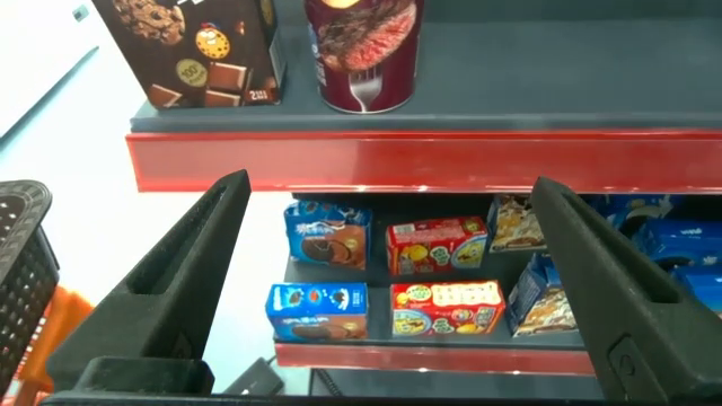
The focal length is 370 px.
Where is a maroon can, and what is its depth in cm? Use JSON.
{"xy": [362, 29], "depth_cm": 19.9}
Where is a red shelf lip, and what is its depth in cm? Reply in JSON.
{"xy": [607, 161], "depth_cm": 22.8}
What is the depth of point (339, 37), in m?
0.20
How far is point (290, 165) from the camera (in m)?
0.24
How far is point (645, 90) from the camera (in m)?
0.24
